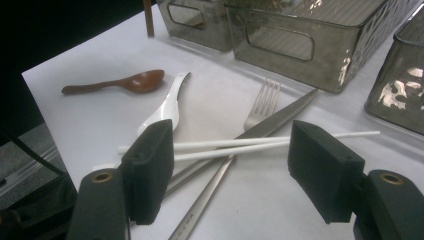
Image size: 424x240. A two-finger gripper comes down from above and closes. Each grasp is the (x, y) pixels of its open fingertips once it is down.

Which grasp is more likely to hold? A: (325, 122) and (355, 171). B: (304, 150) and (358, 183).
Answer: A

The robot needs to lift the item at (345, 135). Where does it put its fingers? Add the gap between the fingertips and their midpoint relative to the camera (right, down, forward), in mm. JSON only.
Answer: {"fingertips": [[320, 132], [374, 159]], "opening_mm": 46, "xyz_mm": [116, 21, 187]}

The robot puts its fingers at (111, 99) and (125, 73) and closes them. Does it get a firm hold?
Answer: Yes

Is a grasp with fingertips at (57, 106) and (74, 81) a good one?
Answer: No

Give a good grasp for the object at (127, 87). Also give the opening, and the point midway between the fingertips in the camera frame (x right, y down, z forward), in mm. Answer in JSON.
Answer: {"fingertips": [[115, 101], [132, 73]], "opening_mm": 62, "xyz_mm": [-128, -50, 319]}

